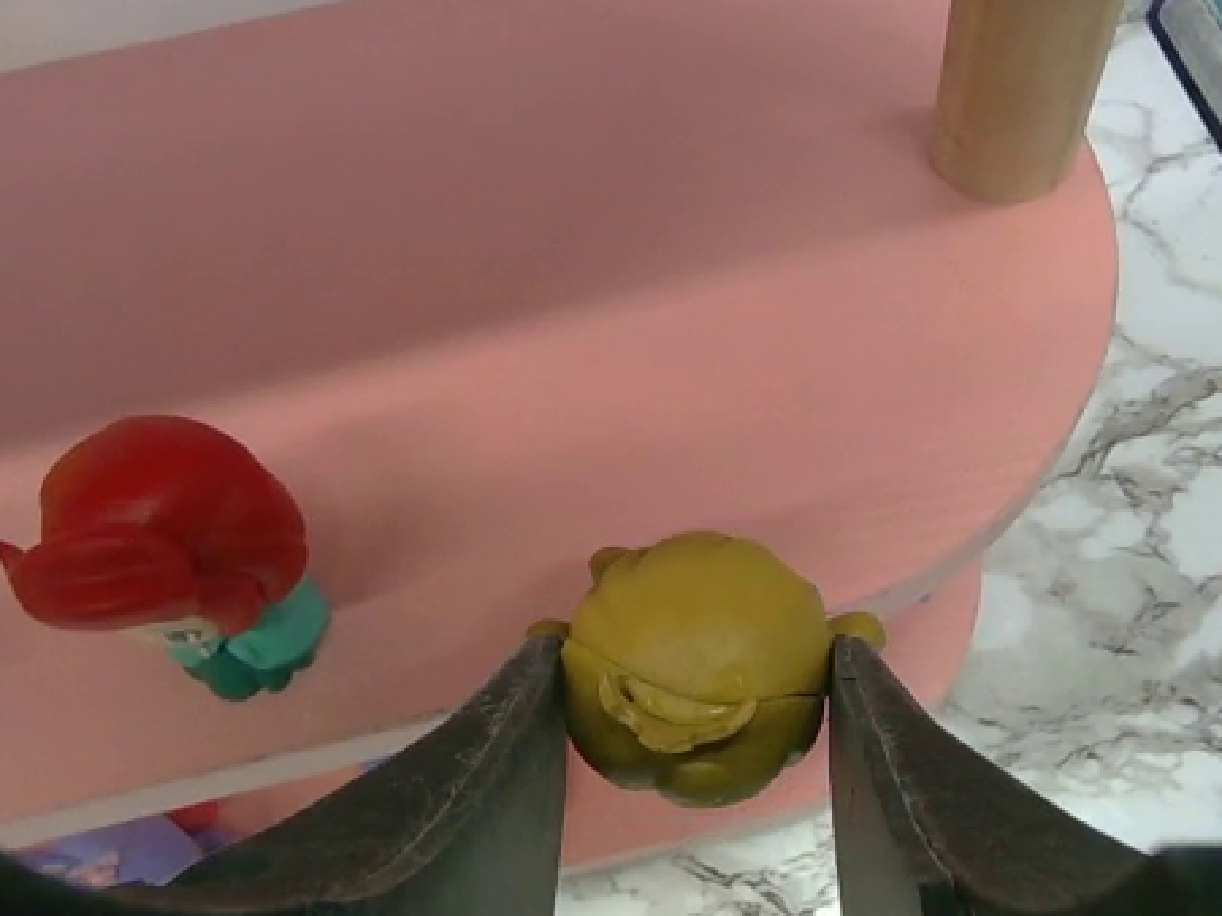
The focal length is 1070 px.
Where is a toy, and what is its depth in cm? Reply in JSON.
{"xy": [697, 646], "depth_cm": 13.0}
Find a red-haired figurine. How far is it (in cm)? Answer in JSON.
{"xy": [174, 546], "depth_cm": 14.3}
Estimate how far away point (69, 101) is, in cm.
24.1
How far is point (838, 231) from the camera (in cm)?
21.5
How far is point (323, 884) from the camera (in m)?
0.068
